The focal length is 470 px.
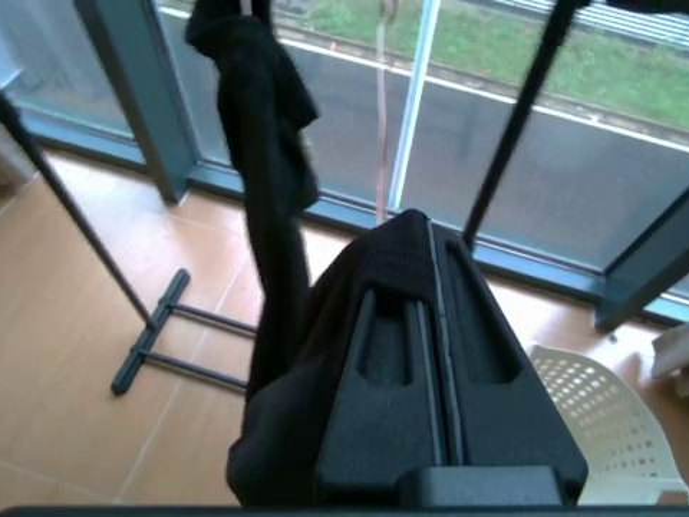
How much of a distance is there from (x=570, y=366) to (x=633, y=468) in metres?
0.30

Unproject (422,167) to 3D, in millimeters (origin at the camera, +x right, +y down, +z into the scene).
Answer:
(251, -285, 1449)

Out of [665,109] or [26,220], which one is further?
[26,220]

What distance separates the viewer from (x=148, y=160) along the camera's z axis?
161.9cm

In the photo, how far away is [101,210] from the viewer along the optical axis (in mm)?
1740

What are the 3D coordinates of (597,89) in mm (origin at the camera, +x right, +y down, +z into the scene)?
(601, -399, 1047)

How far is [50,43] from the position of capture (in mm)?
1601

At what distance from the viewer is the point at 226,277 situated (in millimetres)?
1616

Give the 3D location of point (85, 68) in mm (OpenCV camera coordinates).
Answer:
(-864, -639, 1638)

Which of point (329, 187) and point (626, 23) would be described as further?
point (329, 187)

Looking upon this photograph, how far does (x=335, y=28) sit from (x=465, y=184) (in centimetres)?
59.7

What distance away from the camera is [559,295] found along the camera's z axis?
156.6cm

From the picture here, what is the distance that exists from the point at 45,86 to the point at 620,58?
6.227 ft

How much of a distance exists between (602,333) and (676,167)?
61.2 centimetres

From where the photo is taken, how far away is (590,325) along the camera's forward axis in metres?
1.51

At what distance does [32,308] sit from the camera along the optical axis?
151.1 cm

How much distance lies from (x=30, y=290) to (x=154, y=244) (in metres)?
0.39

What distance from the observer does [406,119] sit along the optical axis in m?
1.32

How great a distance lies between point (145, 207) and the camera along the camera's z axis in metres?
1.75

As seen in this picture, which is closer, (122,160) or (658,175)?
(658,175)

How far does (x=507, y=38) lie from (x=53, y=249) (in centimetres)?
153.6
